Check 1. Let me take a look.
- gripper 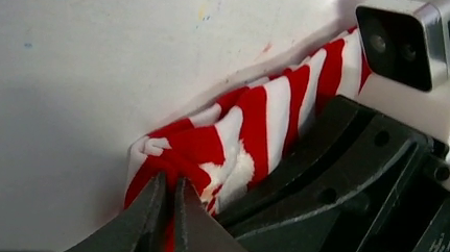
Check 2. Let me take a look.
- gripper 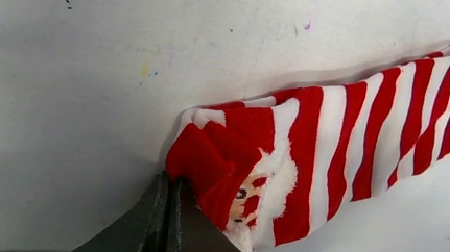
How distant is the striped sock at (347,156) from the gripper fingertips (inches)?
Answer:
About 4.0 in straight-line.
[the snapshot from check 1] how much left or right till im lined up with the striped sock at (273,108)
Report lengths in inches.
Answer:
I'd say 1.7 in right.
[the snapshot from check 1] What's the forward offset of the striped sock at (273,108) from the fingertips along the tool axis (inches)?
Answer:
Roughly 1.9 in ahead of the tips.
